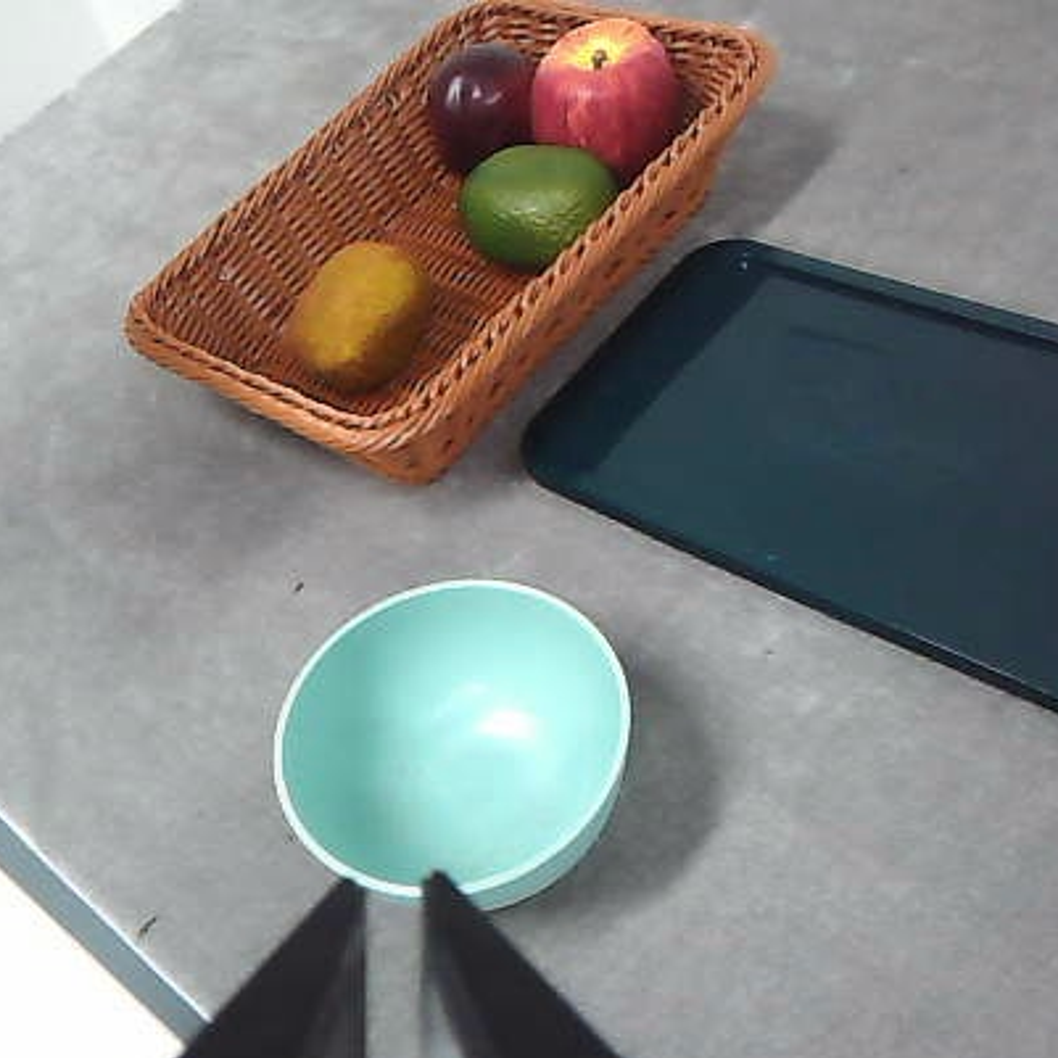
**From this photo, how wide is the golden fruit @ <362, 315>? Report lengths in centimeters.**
5.5 cm

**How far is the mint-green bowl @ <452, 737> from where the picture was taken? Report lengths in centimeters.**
43.0 cm

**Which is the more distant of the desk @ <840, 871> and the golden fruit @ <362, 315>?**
The golden fruit

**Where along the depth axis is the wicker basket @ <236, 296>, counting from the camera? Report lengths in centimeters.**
59.0 cm

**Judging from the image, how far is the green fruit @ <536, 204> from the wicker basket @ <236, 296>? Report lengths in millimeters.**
154 mm

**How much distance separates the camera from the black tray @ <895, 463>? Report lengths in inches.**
18.3 in

